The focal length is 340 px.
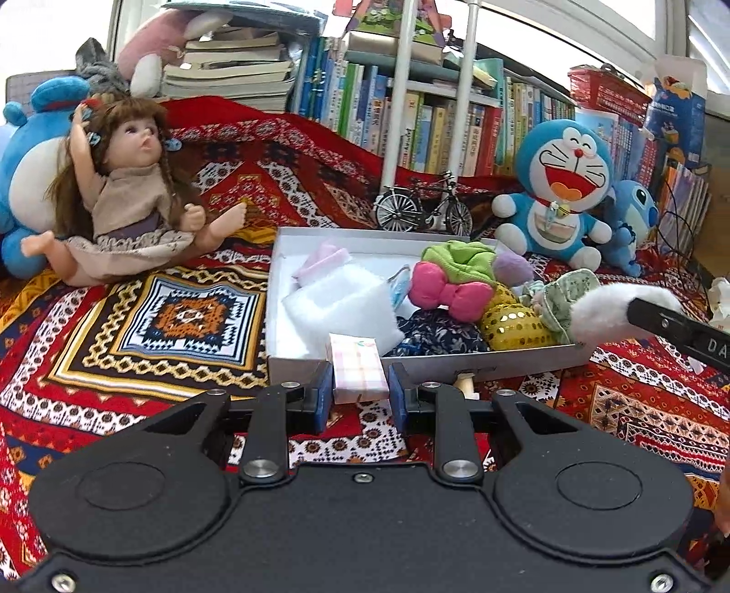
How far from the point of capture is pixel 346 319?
0.21m

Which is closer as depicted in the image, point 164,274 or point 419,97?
point 164,274

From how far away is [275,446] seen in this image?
68 mm

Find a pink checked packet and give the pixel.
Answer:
(357, 367)

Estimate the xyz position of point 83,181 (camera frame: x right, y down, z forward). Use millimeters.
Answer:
(-298, -114, 259)

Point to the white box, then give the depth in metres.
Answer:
(292, 365), 0.206 metres

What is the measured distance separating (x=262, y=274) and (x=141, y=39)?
420mm

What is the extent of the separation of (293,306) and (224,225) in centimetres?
15.2

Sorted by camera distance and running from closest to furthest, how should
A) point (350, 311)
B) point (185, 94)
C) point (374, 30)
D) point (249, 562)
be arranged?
point (249, 562), point (350, 311), point (185, 94), point (374, 30)

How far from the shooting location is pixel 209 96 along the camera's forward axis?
1.224ft

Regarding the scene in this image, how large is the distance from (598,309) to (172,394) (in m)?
0.31

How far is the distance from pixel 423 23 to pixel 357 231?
0.43 meters

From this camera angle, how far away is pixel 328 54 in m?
0.41

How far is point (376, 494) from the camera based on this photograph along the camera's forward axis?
54mm

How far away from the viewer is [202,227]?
12.19 inches

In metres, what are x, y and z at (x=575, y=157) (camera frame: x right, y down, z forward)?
(0.317, -0.196, 0.411)

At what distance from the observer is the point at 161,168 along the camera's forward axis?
0.33m

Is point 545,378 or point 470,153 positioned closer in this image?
point 545,378

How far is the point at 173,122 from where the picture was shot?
376 millimetres
